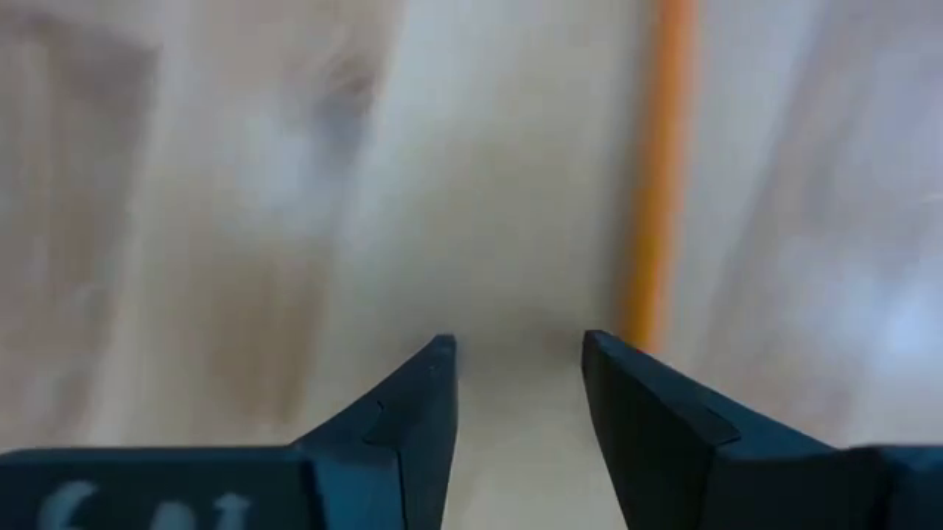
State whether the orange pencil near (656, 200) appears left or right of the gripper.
Right
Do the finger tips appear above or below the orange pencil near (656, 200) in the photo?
Below
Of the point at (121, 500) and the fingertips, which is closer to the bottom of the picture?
The point at (121, 500)
